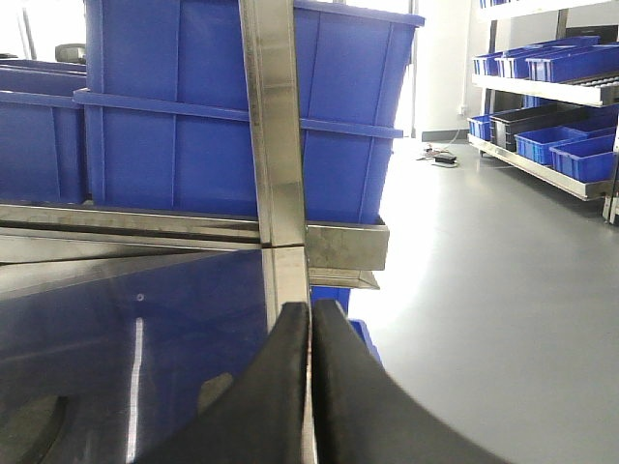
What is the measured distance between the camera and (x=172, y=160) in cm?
72.3

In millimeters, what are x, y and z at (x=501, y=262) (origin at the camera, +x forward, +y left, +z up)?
(2432, -953, -221)

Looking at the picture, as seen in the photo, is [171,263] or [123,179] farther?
[123,179]

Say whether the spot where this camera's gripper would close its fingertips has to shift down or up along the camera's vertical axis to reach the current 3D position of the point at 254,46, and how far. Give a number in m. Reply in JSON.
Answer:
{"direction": "up", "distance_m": 0.239}

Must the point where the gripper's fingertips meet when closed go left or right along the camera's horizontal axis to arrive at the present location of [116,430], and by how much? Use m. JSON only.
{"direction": "left", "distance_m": 0.143}

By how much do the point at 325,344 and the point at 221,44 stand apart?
2.119 ft

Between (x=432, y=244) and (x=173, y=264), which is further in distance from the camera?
(x=432, y=244)

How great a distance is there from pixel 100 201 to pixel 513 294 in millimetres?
1875

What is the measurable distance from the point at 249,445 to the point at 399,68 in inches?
27.65

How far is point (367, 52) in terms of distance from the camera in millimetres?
689

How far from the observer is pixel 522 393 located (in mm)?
1542

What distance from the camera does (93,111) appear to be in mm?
688

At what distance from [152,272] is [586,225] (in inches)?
111.50

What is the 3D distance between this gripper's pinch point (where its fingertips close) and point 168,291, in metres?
0.47

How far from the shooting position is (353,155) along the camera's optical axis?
2.421 feet

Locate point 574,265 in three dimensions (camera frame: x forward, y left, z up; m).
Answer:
(2.365, -1.280, -0.227)

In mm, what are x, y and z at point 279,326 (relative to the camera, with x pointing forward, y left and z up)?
(100, 7, -22)

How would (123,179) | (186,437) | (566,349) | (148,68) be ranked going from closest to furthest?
(186,437)
(148,68)
(123,179)
(566,349)

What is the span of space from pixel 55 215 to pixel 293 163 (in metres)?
0.35

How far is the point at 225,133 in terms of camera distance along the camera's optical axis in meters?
0.71

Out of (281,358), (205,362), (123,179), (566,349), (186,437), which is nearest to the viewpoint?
(186,437)

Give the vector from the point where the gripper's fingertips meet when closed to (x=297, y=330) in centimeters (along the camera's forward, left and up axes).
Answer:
(-2.0, 0.3, 0.7)

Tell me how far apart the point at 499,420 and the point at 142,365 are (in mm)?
1321

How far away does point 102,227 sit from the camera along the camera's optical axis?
70.4 centimetres

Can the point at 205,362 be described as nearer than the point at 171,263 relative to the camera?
Yes

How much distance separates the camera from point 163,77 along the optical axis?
2.234 feet

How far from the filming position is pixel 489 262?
2.44 metres
